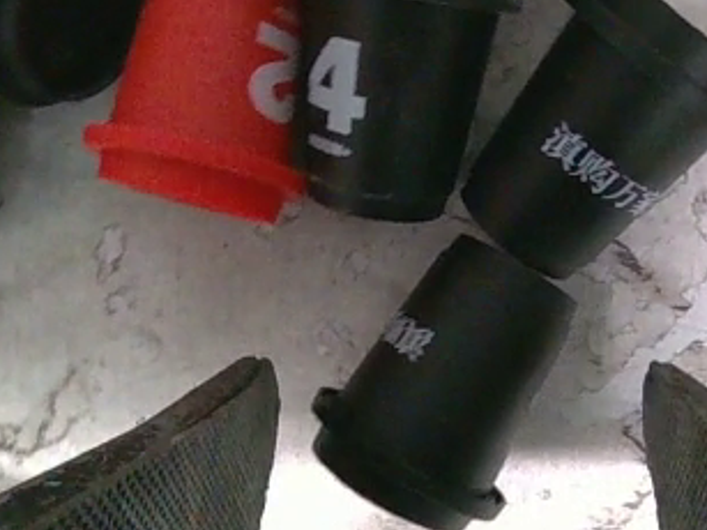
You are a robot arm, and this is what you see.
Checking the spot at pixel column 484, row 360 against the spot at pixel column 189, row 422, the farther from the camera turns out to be the spot at pixel column 484, row 360.
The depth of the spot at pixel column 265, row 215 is 5.8 in.
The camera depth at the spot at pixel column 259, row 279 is 6.9 in.
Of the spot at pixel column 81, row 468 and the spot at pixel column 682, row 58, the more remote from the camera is the spot at pixel column 682, row 58.
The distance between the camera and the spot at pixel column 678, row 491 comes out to 4.7 in.
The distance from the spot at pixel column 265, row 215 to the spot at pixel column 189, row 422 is 1.7 in.
